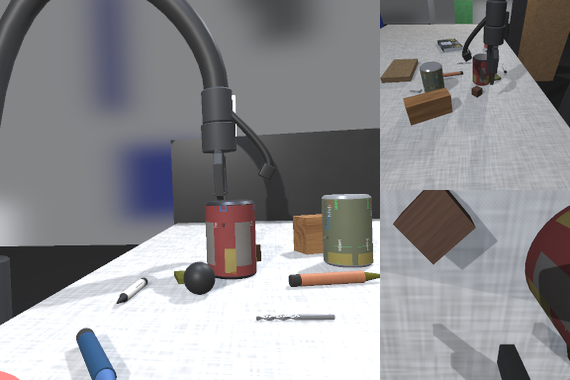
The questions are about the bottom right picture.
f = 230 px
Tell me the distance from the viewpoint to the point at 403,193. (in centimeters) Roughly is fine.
13 cm
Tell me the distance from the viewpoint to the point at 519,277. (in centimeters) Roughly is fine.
16 cm
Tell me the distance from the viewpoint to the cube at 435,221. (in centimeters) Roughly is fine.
11 cm
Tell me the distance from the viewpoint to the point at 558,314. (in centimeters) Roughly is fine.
11 cm
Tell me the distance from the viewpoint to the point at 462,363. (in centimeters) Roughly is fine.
19 cm
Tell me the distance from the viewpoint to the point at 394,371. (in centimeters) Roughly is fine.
19 cm
